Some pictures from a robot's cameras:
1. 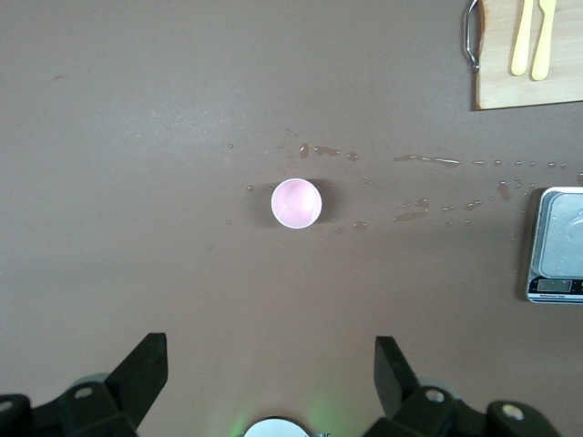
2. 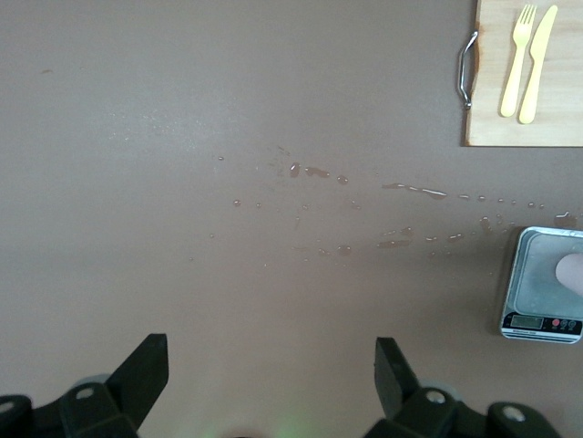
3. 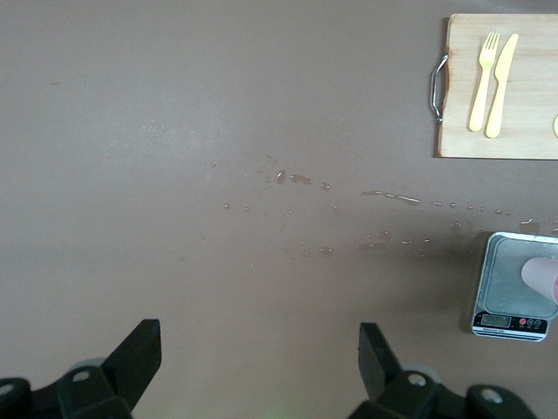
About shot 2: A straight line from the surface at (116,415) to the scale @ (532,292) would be 0.675 meters long.
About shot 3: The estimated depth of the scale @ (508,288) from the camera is 0.606 meters.
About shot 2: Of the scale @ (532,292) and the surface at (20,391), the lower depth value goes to the scale @ (532,292).
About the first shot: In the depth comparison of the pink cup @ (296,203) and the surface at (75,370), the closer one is the pink cup @ (296,203).
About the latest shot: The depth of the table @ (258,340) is 0.669 meters.
